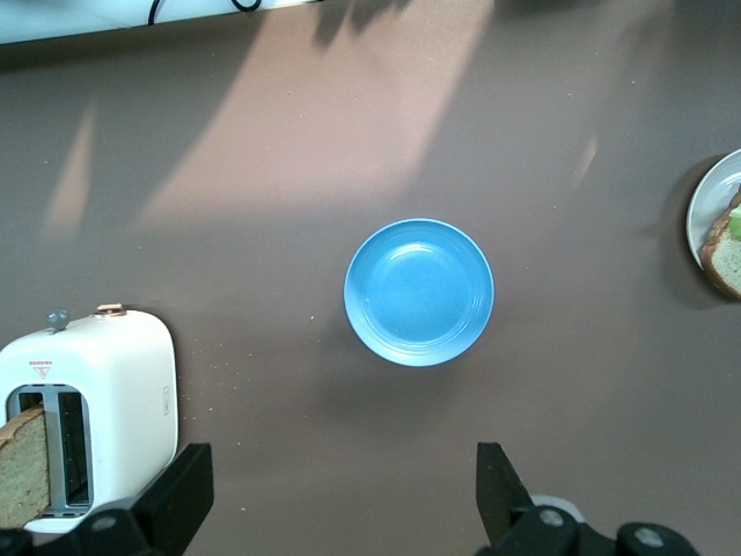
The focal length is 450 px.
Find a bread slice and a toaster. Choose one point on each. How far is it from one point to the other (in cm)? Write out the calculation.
Bread slice: pixel (24, 460), depth ≈ 45.6 cm
Toaster: pixel (98, 371), depth ≈ 47.4 cm
Gap across the image ≈ 10.9 cm
Depth gap = 47.4 - 45.6 = 1.8 cm
Straight-line distance = √(gap across the image² + depth gap²) = √(10.9² + 1.8²) = 11.0 cm
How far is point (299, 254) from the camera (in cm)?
62.0
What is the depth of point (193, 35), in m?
0.594
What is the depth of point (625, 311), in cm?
62.2
